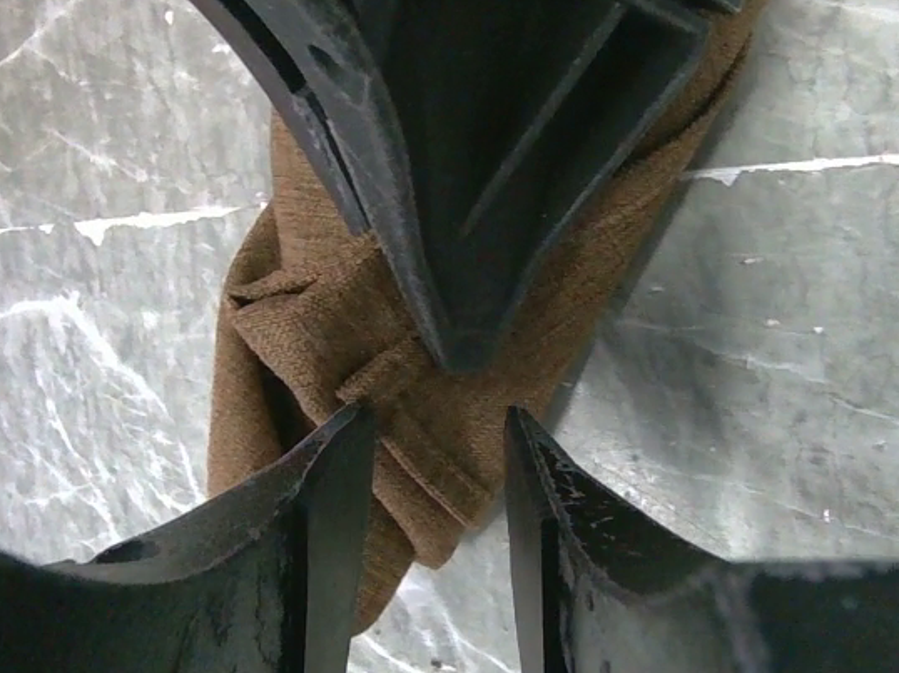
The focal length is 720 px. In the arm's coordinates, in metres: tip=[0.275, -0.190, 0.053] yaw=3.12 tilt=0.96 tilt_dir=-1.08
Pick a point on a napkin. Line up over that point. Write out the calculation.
Napkin: pixel (428, 430)
Where the gripper would land: (538, 390)
Error right in the image ~ -0.014 m
Error up in the image ~ -0.007 m
Image right, in the arm's axes = (cos(yaw), sin(yaw)) = (cos(3.12), sin(3.12)) = (-1.000, 0.022)
Image up, in the arm's axes = (-sin(yaw), cos(yaw)) = (-0.022, -1.000)
Move = error right * image right + error up * image up = -0.014 * (-1.000, 0.022) + (-0.007) * (-0.022, -1.000) = (0.014, 0.007) m
New position = tip + move = (0.275, -0.190) + (0.014, 0.007) = (0.289, -0.183) m
Length of the move = sqrt(0.014**2 + 0.007**2) = 0.016 m
Lined up already (within 0.02 m)? 0.016 < 0.02, so yes
